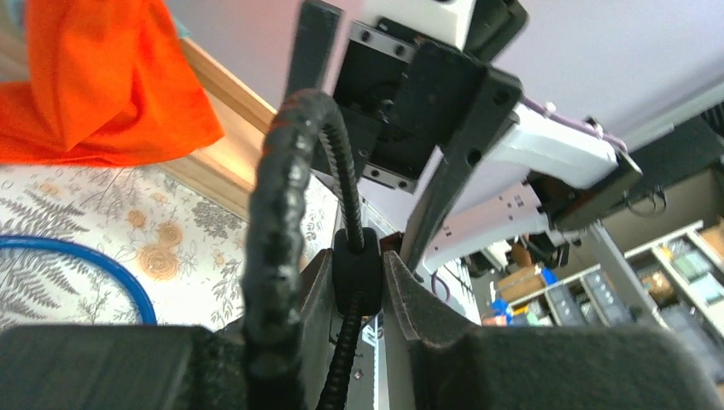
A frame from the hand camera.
viewer distance to the spot at pixel x=25, y=274 ... 12.0 in
the spot at pixel x=71, y=26 range from camera ... 10.7 in
the spot at pixel x=97, y=139 observed depth ... 15.2 in
